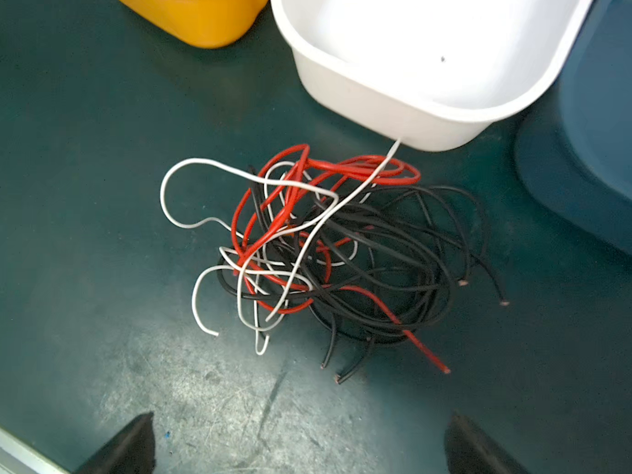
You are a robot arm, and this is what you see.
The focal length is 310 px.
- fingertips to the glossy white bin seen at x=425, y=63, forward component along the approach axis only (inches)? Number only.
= 8.0
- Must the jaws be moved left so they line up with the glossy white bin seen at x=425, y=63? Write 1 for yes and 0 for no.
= 0
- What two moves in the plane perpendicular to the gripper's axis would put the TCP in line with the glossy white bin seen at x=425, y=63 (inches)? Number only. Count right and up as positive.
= (3.7, 4.1)
